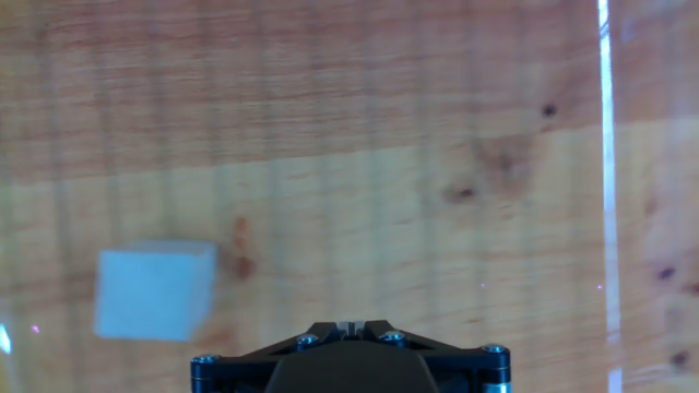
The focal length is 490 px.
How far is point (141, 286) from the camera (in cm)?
32.5
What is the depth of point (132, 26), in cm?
37.1
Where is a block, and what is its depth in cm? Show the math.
Location: (156, 273)
Opposite edges: (96, 287), (212, 291)
Apparent size = √((212 − 96)² + (291 − 287)²) = 116 px
Actual size ≈ 8.1 cm
Distance from the camera = focal length × actual size / apparent size = 490 × 8.1 / 116 = 34.2 cm
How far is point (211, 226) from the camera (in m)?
0.39
